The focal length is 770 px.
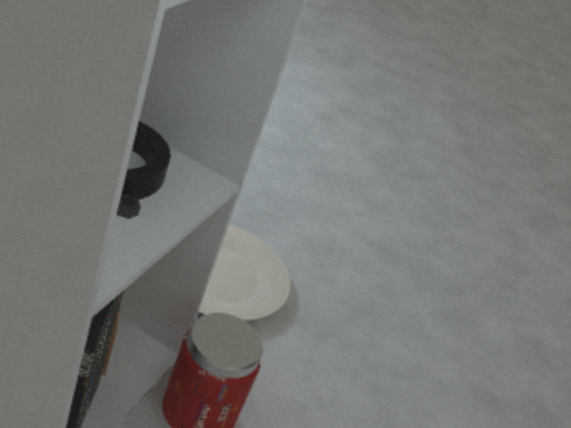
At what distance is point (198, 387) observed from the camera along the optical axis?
2.461 ft

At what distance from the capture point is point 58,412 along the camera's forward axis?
61.0 cm

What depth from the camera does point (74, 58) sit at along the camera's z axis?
0.450 meters

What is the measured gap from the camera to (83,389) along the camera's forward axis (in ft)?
2.172

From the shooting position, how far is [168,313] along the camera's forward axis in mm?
854

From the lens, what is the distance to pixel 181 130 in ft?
2.426

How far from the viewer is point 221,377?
2.436 ft
